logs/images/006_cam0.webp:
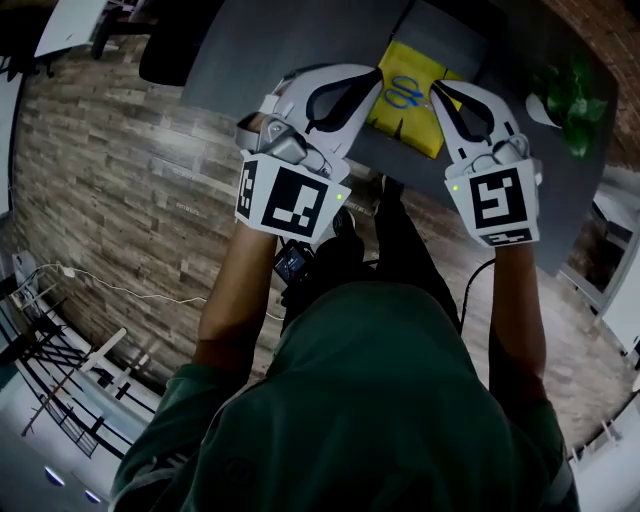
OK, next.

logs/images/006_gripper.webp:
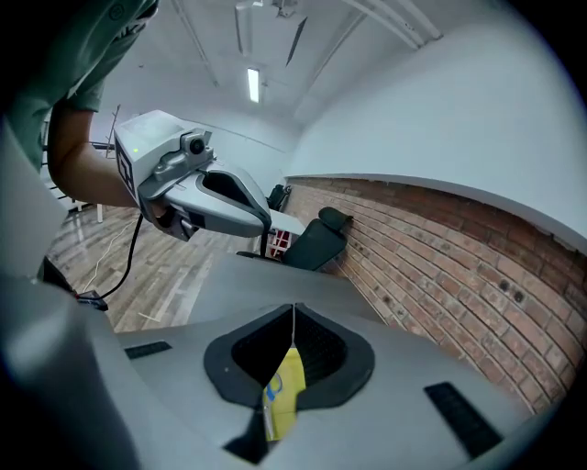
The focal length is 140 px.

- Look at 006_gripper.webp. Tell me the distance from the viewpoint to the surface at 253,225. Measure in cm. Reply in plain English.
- 12.2 centimeters, roughly.
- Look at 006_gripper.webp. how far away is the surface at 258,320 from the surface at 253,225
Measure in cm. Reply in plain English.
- That's roughly 7.8 centimeters.
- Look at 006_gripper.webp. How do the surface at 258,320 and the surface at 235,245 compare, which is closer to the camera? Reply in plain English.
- The surface at 258,320 is the nearer one.
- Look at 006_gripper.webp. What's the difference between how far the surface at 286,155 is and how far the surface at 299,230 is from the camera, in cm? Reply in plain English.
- The gap is 204.9 centimeters.
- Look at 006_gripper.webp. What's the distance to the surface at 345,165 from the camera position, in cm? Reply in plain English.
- It's roughly 99.8 centimeters from the lens.
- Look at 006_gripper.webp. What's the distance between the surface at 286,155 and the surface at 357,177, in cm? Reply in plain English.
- It's about 325.2 centimeters.
